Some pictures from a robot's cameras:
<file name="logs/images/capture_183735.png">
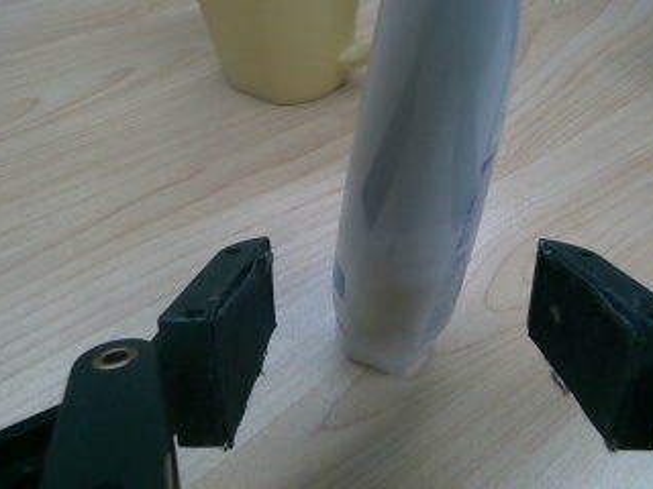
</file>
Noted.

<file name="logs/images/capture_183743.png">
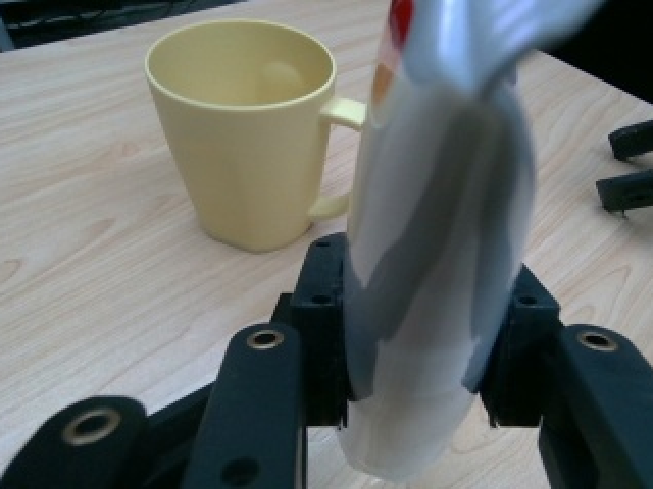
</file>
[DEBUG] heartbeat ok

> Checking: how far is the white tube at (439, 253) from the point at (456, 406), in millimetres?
38 mm
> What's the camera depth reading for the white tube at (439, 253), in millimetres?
60 mm
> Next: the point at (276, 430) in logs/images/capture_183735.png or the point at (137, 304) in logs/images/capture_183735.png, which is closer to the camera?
The point at (276, 430) in logs/images/capture_183735.png
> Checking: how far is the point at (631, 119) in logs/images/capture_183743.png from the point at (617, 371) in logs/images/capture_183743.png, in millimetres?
429 mm
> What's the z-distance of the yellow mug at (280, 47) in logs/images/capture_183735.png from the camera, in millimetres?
206 mm
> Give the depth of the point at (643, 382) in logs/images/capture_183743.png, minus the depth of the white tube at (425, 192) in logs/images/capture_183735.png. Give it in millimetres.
-35 mm
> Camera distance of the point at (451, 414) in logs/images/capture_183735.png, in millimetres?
145 mm
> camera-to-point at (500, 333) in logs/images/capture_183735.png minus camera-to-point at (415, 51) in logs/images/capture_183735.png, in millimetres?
93 mm
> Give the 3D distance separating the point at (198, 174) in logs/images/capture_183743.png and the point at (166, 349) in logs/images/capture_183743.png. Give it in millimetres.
87 mm
